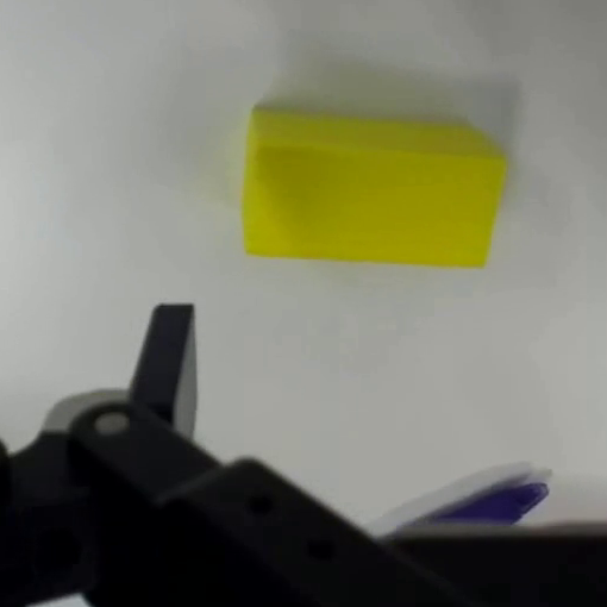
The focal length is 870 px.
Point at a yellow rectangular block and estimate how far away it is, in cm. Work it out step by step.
Pixel: (365, 189)
Edges: (245, 180), (499, 200)
Size in pixels = √((499 − 245)² + (200 − 180)²) = 255 px
Physical size ≈ 6.0 cm
Depth = focal length × physical size / size in pixels = 870 × 6.0 / 255 = 20.5 cm
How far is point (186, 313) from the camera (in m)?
0.149
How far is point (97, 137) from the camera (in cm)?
22.3
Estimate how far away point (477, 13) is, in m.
0.218
